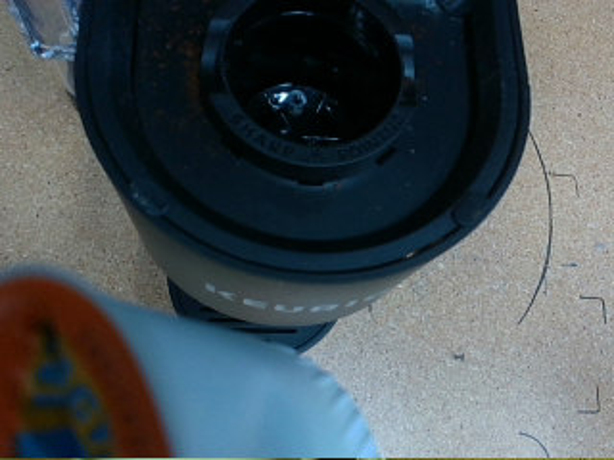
> I want the one farther from the camera, the open chamber near column 317, row 87 or the spot at column 66, row 112.
the spot at column 66, row 112
> How far off is the spot at column 553, row 37 from whoever took this picture?
about 51.1 cm
> Relative to the camera, is the spot at column 543, row 117 farther off than the spot at column 144, row 284? True or false?
true
> Tell me the distance from the viewpoint to the spot at column 382, row 382.
about 40.3 cm
